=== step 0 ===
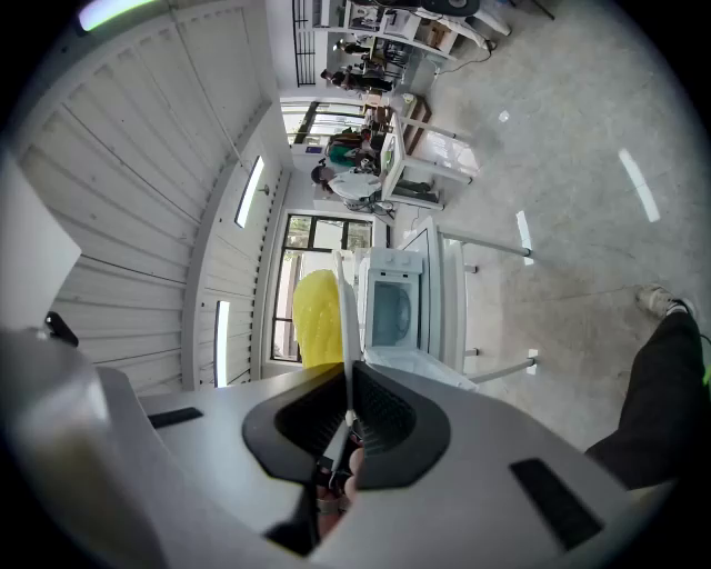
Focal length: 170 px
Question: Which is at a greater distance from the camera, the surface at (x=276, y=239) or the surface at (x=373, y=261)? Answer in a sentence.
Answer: Of the two, the surface at (x=276, y=239) and the surface at (x=373, y=261), the farther is the surface at (x=276, y=239).

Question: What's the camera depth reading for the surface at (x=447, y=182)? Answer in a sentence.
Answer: The surface at (x=447, y=182) appears at a camera distance of 1.70 metres.

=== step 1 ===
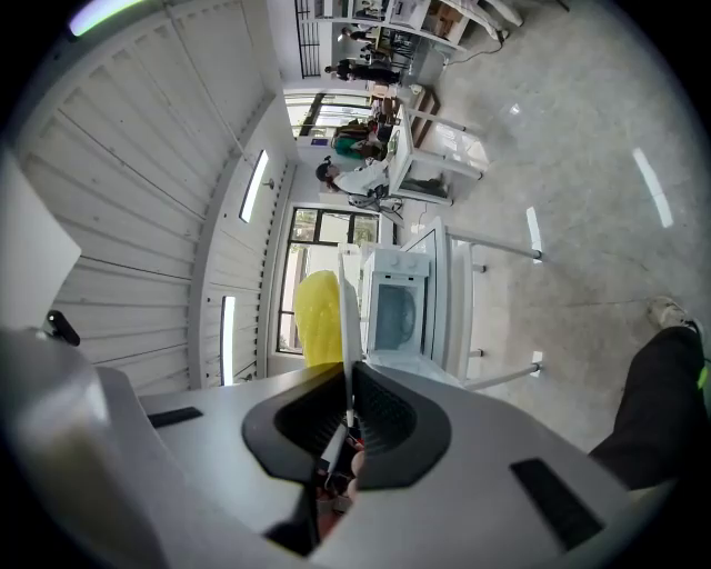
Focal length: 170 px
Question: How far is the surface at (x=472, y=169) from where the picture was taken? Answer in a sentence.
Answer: From the viewpoint of this photo, the surface at (x=472, y=169) is 1.19 metres away.

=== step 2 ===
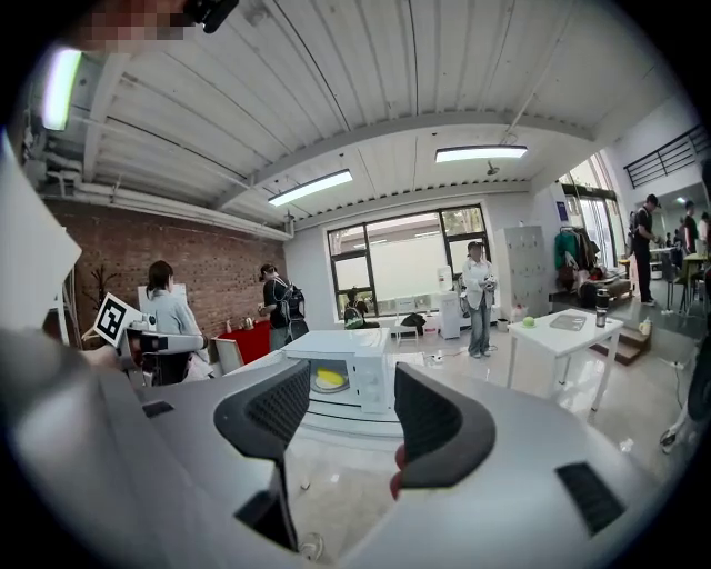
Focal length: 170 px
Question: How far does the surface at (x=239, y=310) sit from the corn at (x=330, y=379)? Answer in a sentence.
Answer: The distance from the corn at (x=330, y=379) to the surface at (x=239, y=310) is 2.89 metres.

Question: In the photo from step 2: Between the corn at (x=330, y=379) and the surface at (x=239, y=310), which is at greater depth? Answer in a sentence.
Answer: Comparing how far the corn at (x=330, y=379) and the surface at (x=239, y=310) are from the camera, the farther is the surface at (x=239, y=310).

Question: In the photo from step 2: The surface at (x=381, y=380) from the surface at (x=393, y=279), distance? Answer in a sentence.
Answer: Taking depth into account, the surface at (x=381, y=380) and the surface at (x=393, y=279) are 3.31 metres apart.

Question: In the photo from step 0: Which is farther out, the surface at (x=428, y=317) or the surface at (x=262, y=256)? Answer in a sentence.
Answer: Given the surface at (x=428, y=317) and the surface at (x=262, y=256), the farther one from the lens is the surface at (x=262, y=256).

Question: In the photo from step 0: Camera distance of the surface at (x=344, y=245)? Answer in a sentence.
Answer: The surface at (x=344, y=245) sits 4.18 metres from the camera.

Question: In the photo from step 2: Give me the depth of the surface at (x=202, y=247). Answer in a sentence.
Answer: The camera sees the surface at (x=202, y=247) at a depth of 2.19 metres.

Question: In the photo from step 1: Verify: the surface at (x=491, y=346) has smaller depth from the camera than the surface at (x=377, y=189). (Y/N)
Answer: Y

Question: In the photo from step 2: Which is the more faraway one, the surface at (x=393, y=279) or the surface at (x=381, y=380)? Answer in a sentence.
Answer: Of the two, the surface at (x=393, y=279) and the surface at (x=381, y=380), the farther is the surface at (x=393, y=279).

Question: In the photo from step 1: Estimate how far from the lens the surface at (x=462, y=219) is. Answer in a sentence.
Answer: The depth of the surface at (x=462, y=219) is 1.53 metres.

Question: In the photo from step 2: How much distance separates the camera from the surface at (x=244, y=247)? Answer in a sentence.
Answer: The surface at (x=244, y=247) is at a depth of 3.11 metres.

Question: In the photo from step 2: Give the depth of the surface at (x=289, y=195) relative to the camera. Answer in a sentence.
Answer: The surface at (x=289, y=195) appears at a camera distance of 2.01 metres.

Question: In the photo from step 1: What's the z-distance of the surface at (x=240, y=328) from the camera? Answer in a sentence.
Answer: The camera sees the surface at (x=240, y=328) at a depth of 2.66 metres.

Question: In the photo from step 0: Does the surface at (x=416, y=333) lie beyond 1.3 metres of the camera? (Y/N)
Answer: N

